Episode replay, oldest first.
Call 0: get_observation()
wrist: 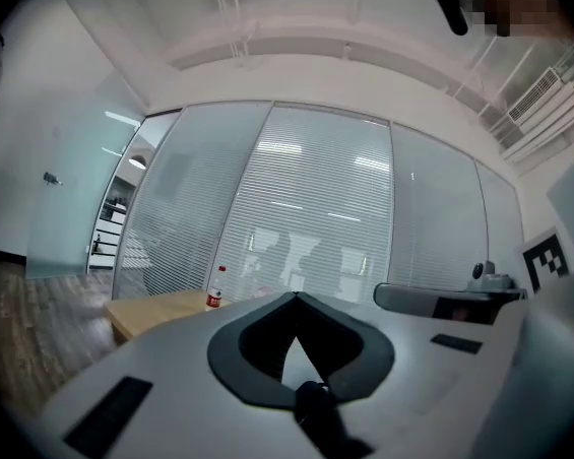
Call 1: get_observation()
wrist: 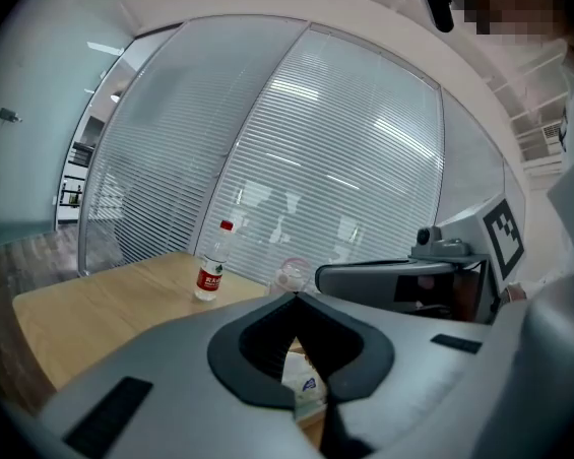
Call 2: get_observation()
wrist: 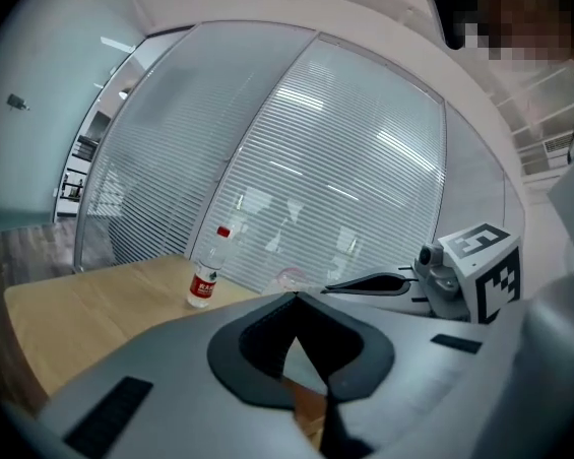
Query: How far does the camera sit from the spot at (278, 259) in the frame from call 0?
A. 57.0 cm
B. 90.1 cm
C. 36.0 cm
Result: B
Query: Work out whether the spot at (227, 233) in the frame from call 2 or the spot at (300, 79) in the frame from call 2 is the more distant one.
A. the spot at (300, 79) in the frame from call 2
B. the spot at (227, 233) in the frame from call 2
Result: A
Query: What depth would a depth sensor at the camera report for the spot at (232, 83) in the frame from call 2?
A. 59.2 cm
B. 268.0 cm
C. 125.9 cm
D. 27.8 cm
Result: A
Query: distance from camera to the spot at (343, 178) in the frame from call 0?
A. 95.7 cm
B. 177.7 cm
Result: A
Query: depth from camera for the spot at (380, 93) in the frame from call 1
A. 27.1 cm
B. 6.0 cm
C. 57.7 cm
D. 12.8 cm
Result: C
